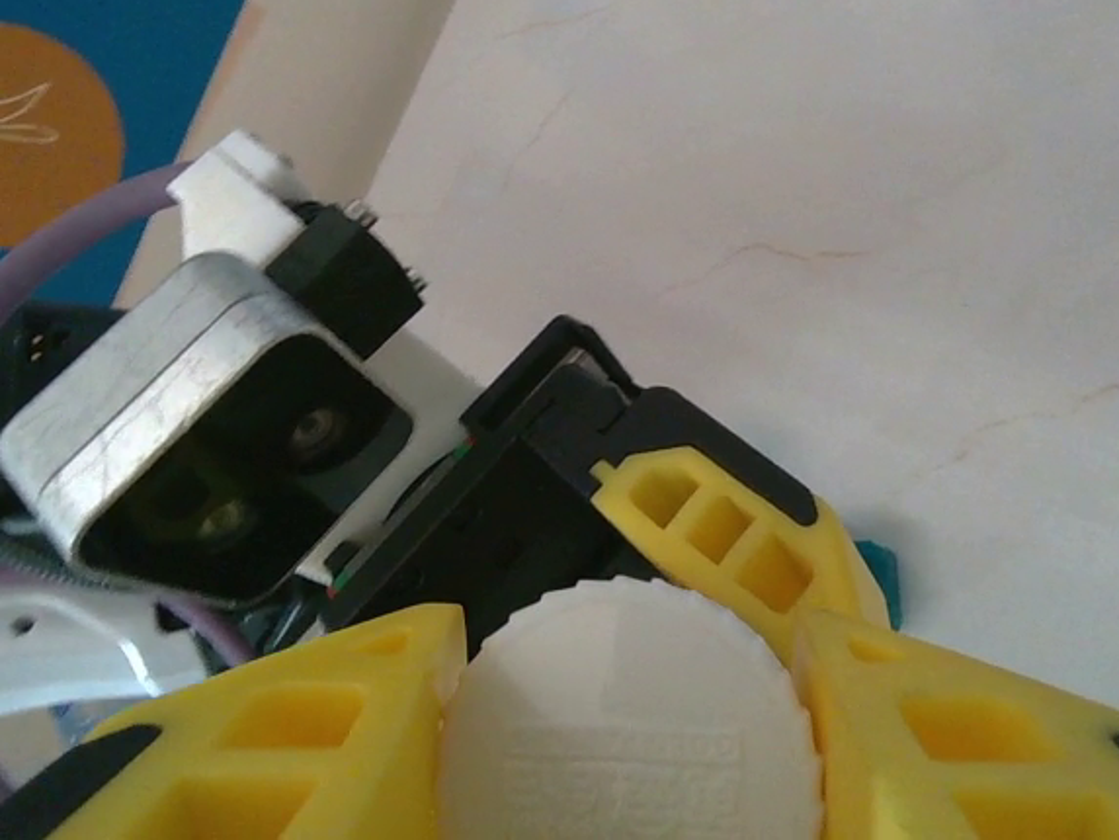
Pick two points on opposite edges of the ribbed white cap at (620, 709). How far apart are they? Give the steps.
Real size ≈ 3.6 cm
Edge pixels: (450, 709), (801, 709)
Apparent size = 801 - 450 = 351 px
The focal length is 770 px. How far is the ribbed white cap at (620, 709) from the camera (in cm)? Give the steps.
Distance from the camera = focal length × real size / apparent size = 770 × 3.6 / 351 = 7.9 cm
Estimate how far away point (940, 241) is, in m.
0.352
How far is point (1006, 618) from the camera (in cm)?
29.5
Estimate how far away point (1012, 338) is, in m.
0.321
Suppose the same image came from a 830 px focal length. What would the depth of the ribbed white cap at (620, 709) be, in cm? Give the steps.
Distance from the camera = focal length × real size / apparent size = 830 × 3.6 / 351 = 8.5 cm
